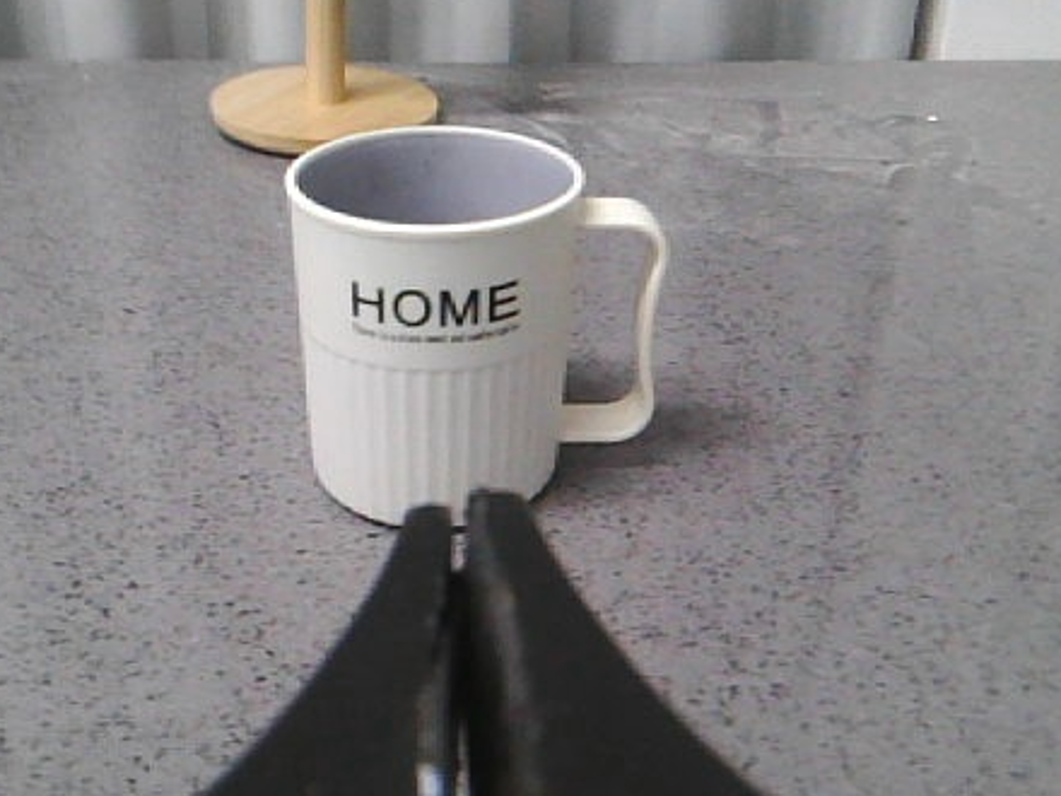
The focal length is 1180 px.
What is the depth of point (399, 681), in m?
0.080
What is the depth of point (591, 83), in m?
0.731
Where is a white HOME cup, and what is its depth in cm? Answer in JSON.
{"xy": [435, 232], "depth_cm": 29.5}
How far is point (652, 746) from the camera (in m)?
0.072
